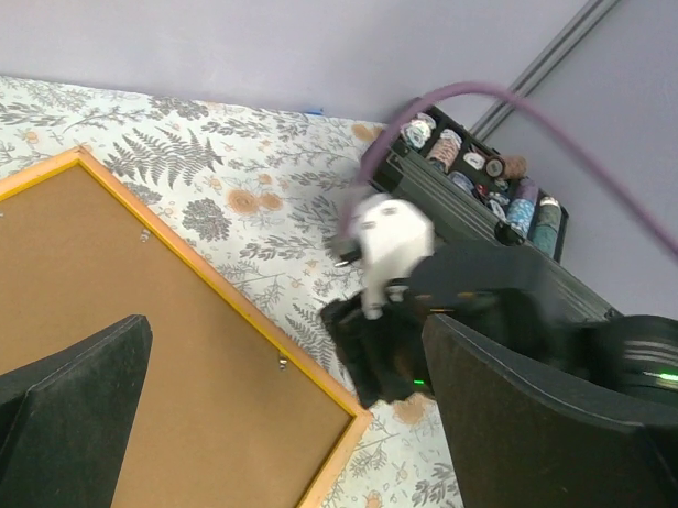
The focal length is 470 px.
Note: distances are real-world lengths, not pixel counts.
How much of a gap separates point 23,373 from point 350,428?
43.2 cm

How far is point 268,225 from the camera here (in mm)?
591

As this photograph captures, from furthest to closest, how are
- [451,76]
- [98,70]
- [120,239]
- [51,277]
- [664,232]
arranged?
[451,76] > [664,232] > [98,70] > [120,239] > [51,277]

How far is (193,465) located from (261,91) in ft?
1.706

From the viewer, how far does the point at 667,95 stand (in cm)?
73.1

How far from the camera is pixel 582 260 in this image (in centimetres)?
84.7

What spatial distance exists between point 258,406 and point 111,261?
20.8 cm

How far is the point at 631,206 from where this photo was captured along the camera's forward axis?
0.780 meters

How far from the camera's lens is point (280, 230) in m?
0.596

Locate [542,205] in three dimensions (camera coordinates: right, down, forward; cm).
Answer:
(33.5, -8.1, 81.9)

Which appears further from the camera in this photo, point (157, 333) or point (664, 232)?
point (664, 232)

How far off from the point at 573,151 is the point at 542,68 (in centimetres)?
15.5

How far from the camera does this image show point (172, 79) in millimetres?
619

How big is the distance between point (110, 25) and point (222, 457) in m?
0.491

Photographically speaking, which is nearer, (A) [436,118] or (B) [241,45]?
(B) [241,45]

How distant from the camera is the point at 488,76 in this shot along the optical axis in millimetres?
854

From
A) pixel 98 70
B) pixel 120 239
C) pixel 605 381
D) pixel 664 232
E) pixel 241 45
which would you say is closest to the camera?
pixel 605 381

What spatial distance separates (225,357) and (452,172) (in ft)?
1.549

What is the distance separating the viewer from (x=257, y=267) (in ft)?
1.797

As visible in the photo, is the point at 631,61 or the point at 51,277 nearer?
the point at 51,277

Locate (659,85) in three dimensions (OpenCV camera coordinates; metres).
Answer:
(0.469, -0.248, 0.738)

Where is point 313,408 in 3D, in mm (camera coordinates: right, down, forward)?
(-27, 158, 480)

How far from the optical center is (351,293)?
0.595 metres
